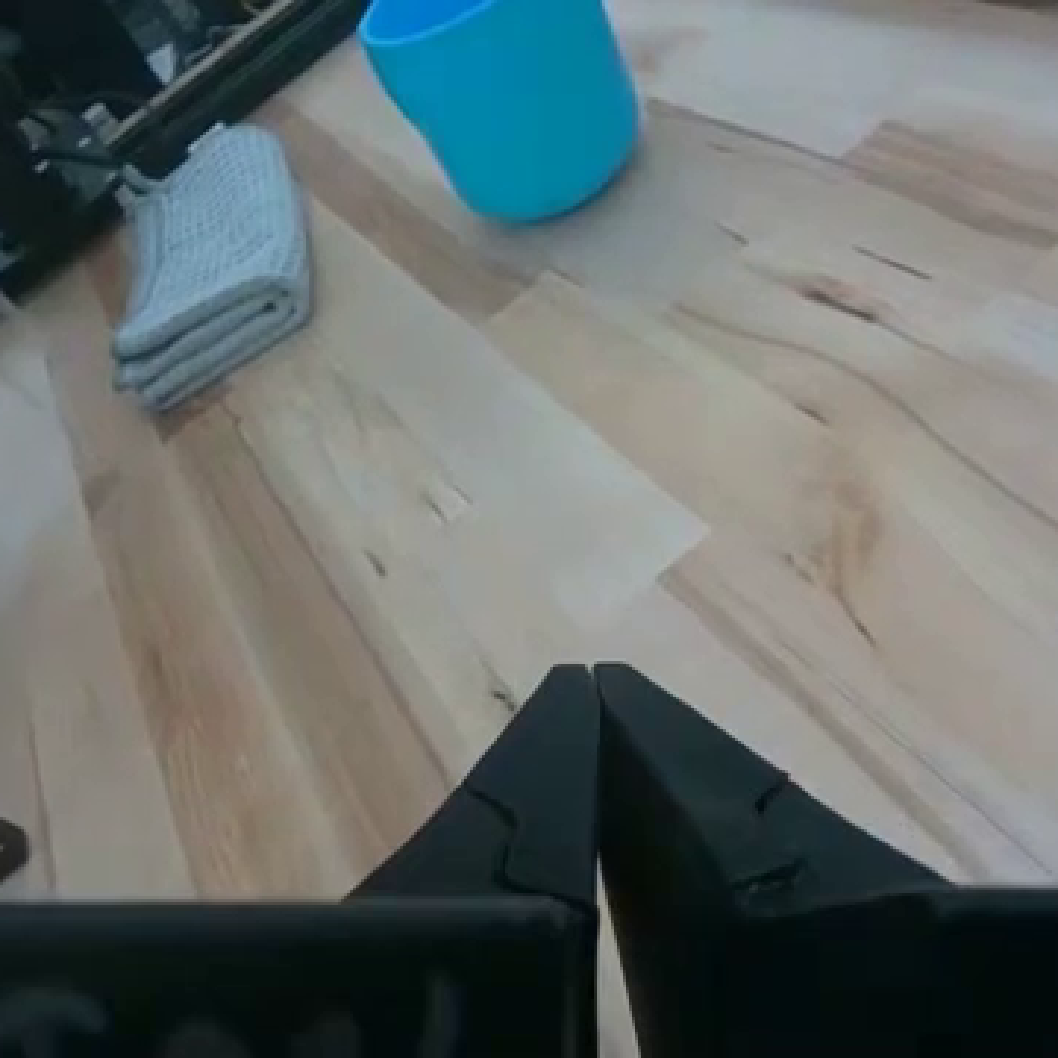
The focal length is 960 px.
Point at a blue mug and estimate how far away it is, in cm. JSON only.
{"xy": [506, 86], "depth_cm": 33.9}
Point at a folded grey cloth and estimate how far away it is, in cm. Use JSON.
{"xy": [221, 251], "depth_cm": 48.1}
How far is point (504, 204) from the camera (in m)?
0.383
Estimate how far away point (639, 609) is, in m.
0.259
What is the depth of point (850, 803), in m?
0.204
